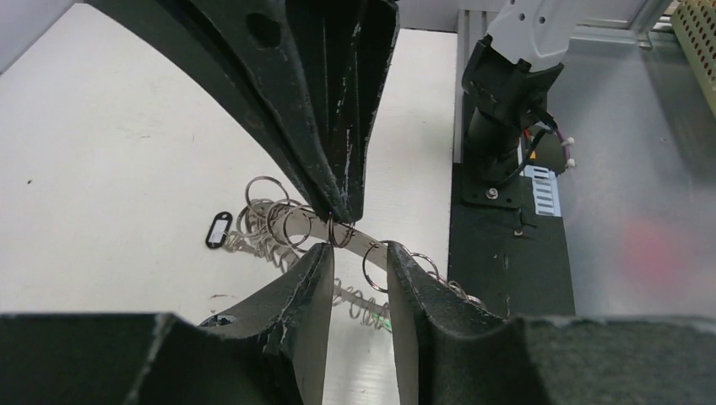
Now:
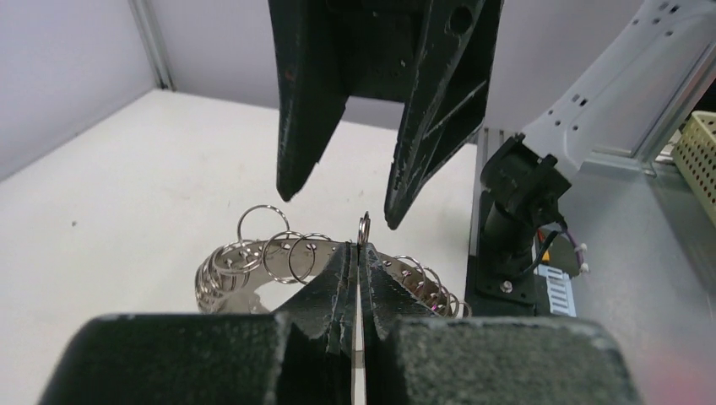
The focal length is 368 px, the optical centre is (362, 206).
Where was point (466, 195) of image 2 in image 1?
[446, 96]
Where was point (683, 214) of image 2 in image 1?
[675, 91]
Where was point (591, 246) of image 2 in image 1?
[578, 138]
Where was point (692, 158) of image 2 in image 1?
[693, 23]
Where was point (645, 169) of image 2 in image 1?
[640, 41]
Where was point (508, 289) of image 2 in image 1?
[494, 196]
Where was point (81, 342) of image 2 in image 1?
on the gripper
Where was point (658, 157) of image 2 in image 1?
[656, 25]
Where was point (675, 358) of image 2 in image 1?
[652, 243]
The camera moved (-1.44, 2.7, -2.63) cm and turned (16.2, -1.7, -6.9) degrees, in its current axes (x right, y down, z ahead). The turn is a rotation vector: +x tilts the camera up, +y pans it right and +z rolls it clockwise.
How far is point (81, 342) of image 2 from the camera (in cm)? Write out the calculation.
Same point in image 1: it moves with the camera, so can't triangulate
Depth: about 3.3 cm
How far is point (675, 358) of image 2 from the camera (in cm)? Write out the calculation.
Same point in image 1: (652, 243)
Lens distortion: small
Corrected for the turn = (652, 243) rotated by (-16.2, 1.7, 6.9) degrees = (683, 397)
Disparity in y = 397 - 358 = 39 px
Pixels from centre = 397 - 206 = 191 px
Depth = (focal length * move down - pixels from centre * move ahead) / disparity = (368 * 2.7 - 191 * (-2.63)) / 39 = (993.6 - (-502.33)) / 39 = 1495.93 / 39 = 38.4 cm
